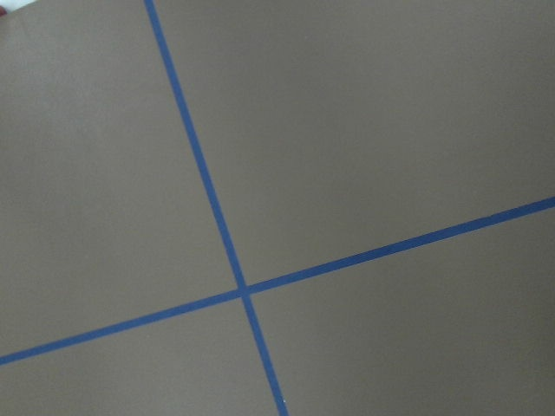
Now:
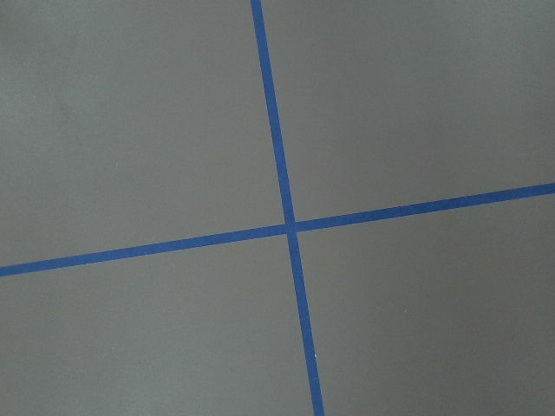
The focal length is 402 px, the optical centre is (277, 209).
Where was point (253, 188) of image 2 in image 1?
[206, 262]
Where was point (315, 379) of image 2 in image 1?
out of view
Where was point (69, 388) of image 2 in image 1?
out of view
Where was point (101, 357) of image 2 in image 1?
out of view
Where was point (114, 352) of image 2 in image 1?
out of view
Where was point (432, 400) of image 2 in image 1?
out of view
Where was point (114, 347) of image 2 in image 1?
out of view
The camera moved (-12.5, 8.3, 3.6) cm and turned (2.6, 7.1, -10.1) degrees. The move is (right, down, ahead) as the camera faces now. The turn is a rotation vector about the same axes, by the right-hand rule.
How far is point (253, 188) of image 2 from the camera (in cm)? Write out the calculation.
Match in image 1: (206, 262)
Lens distortion: small
Corrected for the turn = (206, 262) rotated by (-2.6, -7.1, 10.1) degrees = (143, 264)
Disparity in x = 143 - 253 = -110 px
Pixels from centre = 143 - 277 = -134 px
Depth = (focal length · move right - pixels from centre · move ahead) / disparity = (402 · (-12.5) - (-134) · 3.6) / (-110) = (-5025 - (-482.4)) / (-110) = -4542.6 / (-110) = 41.3 cm
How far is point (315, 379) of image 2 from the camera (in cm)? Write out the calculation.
Match in image 1: out of view, so can't triangulate
Depth by eye ≈ 40.5 cm
